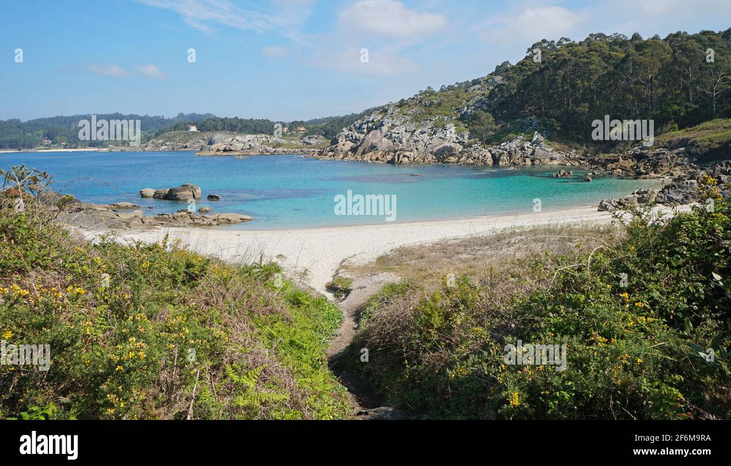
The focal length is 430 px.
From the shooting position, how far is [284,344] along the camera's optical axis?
24.5ft

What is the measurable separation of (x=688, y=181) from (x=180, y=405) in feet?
116

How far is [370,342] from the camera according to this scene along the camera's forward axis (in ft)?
27.6

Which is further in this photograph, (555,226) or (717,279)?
(555,226)

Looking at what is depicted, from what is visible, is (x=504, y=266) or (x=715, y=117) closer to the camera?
(x=504, y=266)

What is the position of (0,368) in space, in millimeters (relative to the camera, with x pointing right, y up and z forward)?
(-3541, -1312, 4195)

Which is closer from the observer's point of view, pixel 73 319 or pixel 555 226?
pixel 73 319

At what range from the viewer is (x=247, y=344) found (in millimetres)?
6568

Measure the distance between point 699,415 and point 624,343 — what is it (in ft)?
3.23

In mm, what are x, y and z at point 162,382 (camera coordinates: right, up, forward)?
(-2331, -1710, 4962)

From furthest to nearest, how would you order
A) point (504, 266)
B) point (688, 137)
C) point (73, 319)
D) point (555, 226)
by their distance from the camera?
point (688, 137) > point (555, 226) > point (504, 266) > point (73, 319)

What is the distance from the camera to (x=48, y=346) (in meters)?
4.38

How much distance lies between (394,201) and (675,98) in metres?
56.3

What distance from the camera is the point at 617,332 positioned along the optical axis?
5117 mm

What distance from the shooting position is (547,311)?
19.5ft

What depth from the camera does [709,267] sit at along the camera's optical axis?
5801 mm

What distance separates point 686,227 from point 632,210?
4.75 ft

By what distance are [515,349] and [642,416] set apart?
1.50m

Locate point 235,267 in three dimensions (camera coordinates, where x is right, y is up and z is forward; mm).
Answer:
(-2878, -767, 9609)

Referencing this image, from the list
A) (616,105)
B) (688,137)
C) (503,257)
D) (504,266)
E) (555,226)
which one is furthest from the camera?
(616,105)

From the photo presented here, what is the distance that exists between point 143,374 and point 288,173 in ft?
211

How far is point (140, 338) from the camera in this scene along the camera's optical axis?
199 inches

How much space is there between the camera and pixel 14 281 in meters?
5.57
